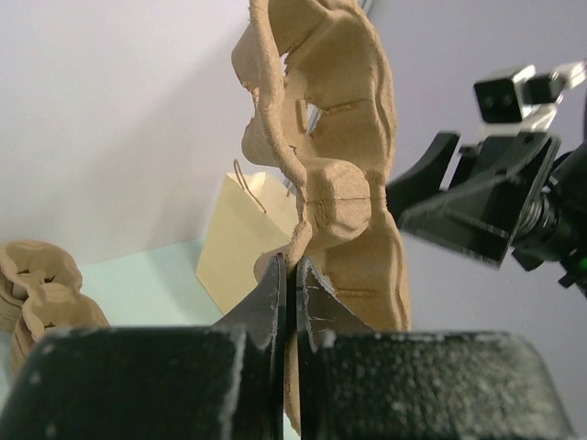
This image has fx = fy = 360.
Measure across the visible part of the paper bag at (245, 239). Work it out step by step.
Real size: about 30.7 cm
Edge pixels: (220, 309), (270, 175)
Size in pixels = sqrt((270 - 220)^2 + (309 - 175)^2) = 143 px
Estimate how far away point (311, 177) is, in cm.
14.9
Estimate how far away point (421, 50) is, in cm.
79.7
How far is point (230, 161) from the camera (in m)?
0.861
